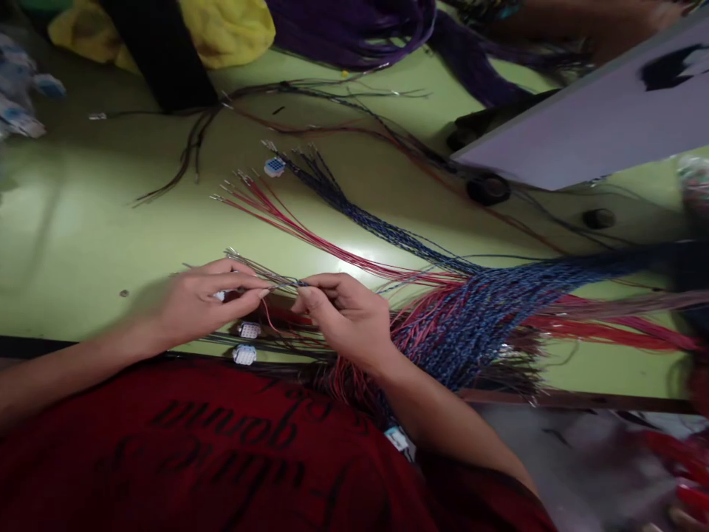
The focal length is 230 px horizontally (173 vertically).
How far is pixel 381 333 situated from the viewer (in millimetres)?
215

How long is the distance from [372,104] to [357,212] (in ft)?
0.976

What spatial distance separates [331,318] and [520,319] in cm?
35.9

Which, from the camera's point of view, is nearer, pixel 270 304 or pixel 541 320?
pixel 270 304

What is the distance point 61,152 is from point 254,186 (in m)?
0.228

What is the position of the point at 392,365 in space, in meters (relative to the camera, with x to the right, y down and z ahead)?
(0.030, 0.115, 0.228)

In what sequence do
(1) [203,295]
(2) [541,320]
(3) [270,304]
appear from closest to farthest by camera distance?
(1) [203,295] < (3) [270,304] < (2) [541,320]

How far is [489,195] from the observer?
1.570 feet

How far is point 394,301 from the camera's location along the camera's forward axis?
36.5 cm

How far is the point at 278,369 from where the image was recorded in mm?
263

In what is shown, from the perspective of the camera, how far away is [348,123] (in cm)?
36.9

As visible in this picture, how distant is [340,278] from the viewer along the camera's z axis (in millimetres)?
210

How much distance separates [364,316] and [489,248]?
0.429 metres

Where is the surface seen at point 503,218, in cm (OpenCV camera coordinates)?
(25.0, -11.3, 53.2)

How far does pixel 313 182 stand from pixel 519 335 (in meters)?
0.442

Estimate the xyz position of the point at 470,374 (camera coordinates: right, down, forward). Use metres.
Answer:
(0.146, 0.195, 0.389)

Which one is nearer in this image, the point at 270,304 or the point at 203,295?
the point at 203,295

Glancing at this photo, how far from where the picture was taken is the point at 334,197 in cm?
33.4

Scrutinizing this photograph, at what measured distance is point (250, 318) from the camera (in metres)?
0.259

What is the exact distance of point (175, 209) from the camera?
0.751 ft

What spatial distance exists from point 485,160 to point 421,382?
0.457 m

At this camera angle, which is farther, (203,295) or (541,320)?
(541,320)

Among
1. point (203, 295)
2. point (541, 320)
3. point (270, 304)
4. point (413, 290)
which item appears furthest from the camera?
point (541, 320)
